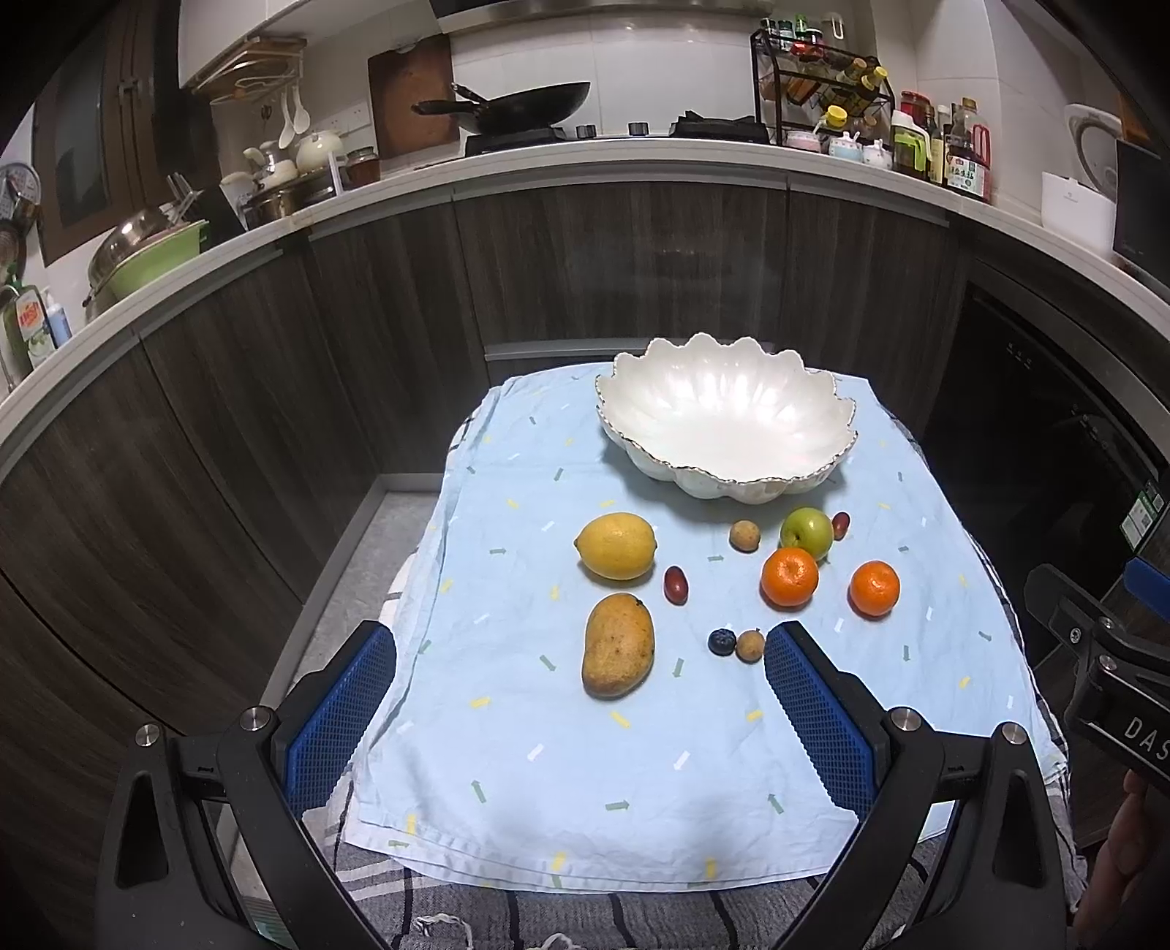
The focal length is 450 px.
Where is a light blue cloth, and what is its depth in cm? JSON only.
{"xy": [489, 773], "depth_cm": 25.1}
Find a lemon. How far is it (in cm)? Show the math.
Pixel: (615, 546)
Edge pixels: (584, 563), (652, 530)
Span in pixels = √((652 − 584)² + (563 − 530)²) = 76 px
Real span ≈ 5.8 cm
Distance from the camera = focal length × real span ÷ span in pixels = 450 × 5.8 ÷ 76 = 34.3 cm
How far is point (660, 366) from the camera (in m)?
0.54
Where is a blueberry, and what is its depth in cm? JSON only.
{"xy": [721, 641], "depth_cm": 30.1}
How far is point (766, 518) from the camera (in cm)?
39.9
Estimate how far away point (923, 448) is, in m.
0.80
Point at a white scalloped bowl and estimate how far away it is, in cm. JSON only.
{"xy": [737, 420], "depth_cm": 50.8}
